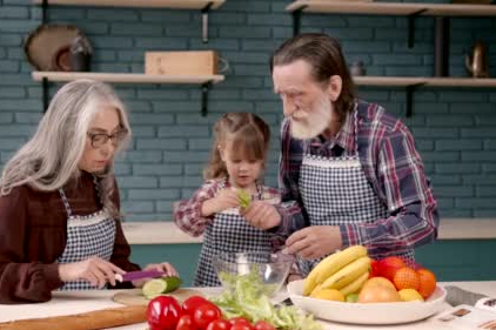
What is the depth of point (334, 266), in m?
1.940
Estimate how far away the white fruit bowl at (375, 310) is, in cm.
186.7
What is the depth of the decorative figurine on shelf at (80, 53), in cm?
435.9
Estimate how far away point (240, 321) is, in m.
1.680
